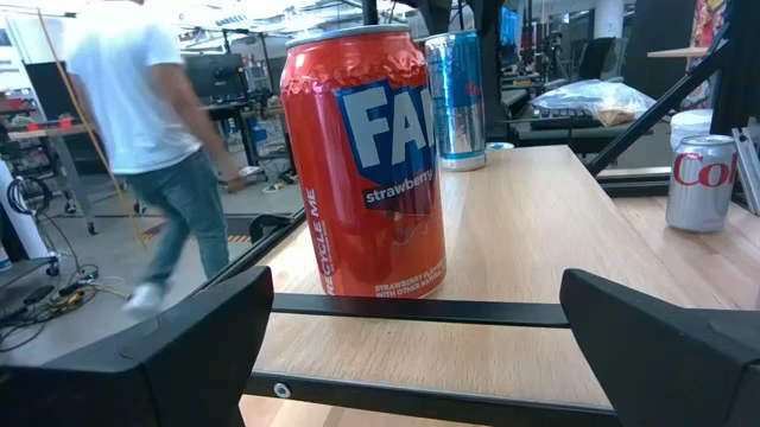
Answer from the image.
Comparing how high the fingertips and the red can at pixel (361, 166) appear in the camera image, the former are lower.
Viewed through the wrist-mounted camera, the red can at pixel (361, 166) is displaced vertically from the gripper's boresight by 2.2 cm up.
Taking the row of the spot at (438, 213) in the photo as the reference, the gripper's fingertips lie below it.
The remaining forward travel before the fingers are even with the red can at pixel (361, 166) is 5.6 cm.
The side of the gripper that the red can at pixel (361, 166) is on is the left.
